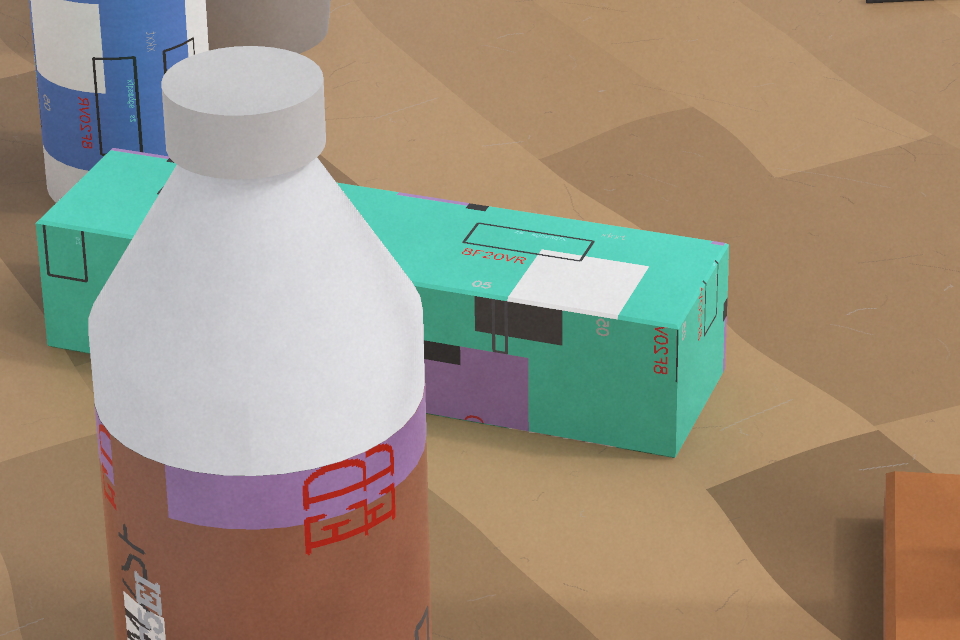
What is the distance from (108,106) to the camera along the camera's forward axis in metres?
0.847

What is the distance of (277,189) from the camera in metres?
0.560

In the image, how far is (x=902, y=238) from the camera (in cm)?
85.0

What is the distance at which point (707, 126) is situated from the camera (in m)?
0.913

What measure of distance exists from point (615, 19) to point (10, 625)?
365 mm

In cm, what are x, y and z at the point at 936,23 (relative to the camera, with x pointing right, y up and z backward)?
(14.7, 9.5, -97.5)

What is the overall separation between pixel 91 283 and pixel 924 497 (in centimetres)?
22.6

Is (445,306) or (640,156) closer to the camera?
(445,306)

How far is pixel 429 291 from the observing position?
2.468ft

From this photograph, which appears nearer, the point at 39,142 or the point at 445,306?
the point at 445,306

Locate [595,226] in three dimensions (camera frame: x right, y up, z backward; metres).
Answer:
(0.030, 0.024, -0.777)

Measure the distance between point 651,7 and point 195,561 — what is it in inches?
17.73

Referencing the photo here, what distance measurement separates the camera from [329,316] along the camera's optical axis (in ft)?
1.847

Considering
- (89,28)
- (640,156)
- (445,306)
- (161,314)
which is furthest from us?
(640,156)

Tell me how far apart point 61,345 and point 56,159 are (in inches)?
3.30

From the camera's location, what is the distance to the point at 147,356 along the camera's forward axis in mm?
564

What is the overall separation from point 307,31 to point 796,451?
0.901 ft

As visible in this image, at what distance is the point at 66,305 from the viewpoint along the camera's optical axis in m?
0.794

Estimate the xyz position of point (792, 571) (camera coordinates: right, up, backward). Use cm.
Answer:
(7.3, -5.9, -70.9)

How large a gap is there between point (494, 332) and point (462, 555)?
64 mm

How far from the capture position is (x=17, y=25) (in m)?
0.983

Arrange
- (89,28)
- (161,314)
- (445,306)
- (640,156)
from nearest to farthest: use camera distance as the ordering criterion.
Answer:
(161,314) → (445,306) → (89,28) → (640,156)

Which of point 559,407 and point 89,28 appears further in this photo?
point 89,28
